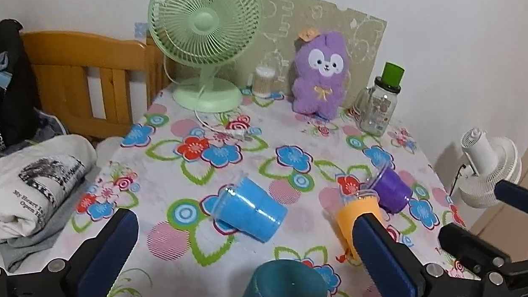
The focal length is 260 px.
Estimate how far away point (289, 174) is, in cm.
45.3
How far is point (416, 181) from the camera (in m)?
0.484
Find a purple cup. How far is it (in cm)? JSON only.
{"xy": [391, 190], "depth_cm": 37.7}
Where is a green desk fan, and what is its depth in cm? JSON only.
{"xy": [205, 31], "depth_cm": 44.4}
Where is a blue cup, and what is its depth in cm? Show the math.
Pixel: (250, 213)
Edge pixels: (222, 192), (278, 228)
Size in pixels = √((278 - 222)² + (228 - 192)²) = 67 px
Physical size ≈ 8.3 cm
Depth = focal length × physical size / size in pixels = 260 × 8.3 / 67 = 32.2 cm
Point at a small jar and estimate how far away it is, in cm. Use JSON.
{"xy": [263, 80], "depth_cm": 66.6}
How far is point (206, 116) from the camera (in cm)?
57.0
